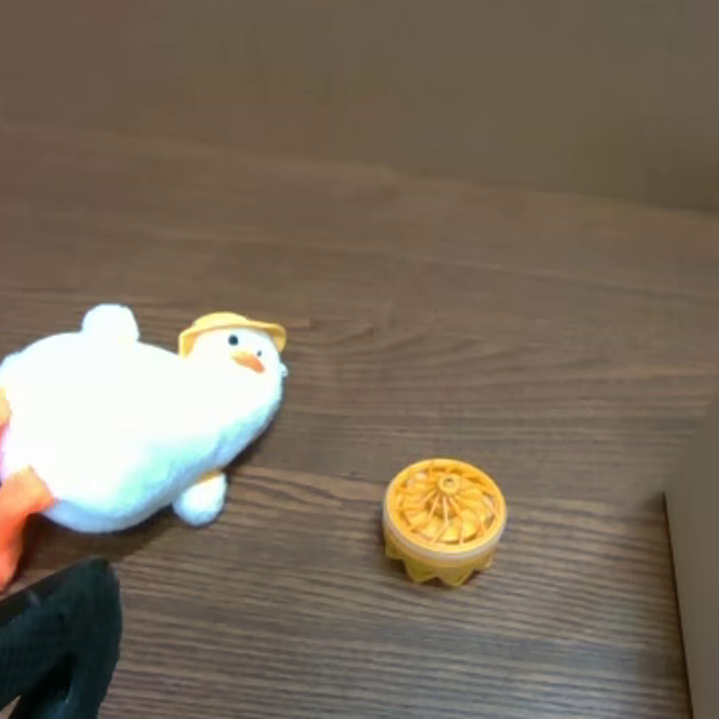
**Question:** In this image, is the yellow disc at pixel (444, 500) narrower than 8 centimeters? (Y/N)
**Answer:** Y

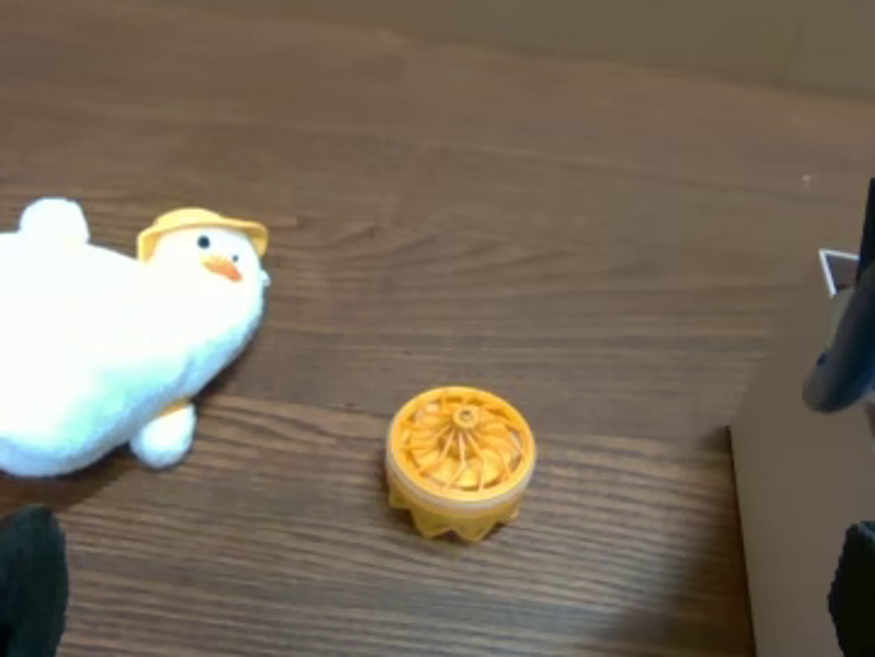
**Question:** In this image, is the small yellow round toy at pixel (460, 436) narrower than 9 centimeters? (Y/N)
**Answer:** Y

